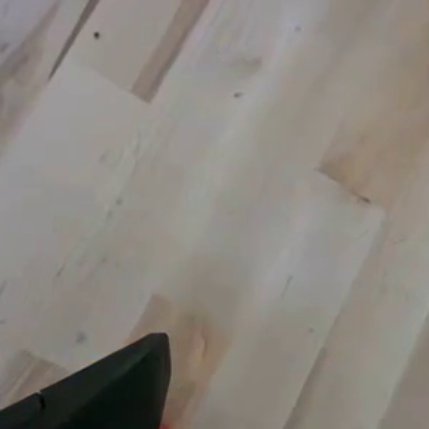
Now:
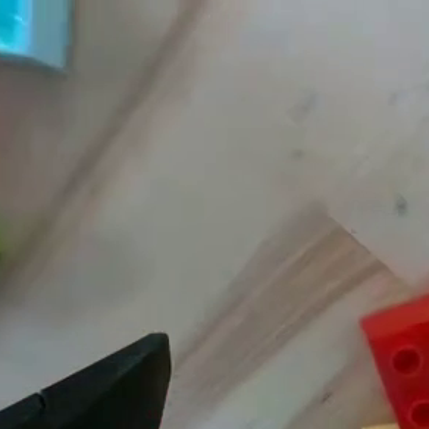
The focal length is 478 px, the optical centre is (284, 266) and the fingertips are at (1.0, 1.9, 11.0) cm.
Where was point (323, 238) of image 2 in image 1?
[34, 369]
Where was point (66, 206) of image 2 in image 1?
out of view
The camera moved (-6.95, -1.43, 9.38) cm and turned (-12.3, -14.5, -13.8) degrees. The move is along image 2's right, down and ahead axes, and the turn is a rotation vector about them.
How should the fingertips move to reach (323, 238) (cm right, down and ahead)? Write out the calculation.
In image 1: (34, 369)
Lens distortion: small
Corrected for the turn = (34, 369) rotated by (12.3, 14.5, 13.8) degrees = (170, 218)
Shift in x = 170 - 323 = -153 px
Pixels from centre = 170 - 284 = -114 px
Depth = (focal length * move right - pixels from centre * move ahead) / shift = (478 * (-6.95) - (-114) * 9.38) / (-153) = (-3322.1 - (-1069.32)) / (-153) = -2252.78 / (-153) = 14.7 cm
Right of the camera = (x - centre x) * depth / focal length = (323 - 284) * 14.7 / 478 = 1.2 cm
Down from the camera = (y - centre y) * depth / focal length = (238 - 266) * 14.7 / 478 = -0.9 cm
Offset = (right, down, depth) - fingertips = (1.2, -0.9, 14.7) - (1.0, 1.9, 11.0) = (0.2, -2.8, 3.7) cm
Between the fingers? no
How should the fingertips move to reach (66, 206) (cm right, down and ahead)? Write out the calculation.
In image 1: out of view, so can't triangulate
Depth ~ 14.3 cm
Right of the camera = (x - centre x) * depth / focal length = (66 - 284) * 14.3 / 478 = -6.5 cm
Down from the camera = (y - centre y) * depth / focal length = (206 - 266) * 14.3 / 478 = -1.8 cm
Offset = (right, down, depth) - fingertips = (-6.5, -1.8, 14.3) - (1.0, 1.9, 11.0) = (-7.5, -3.7, 3.3) cm
Between the fingers? no
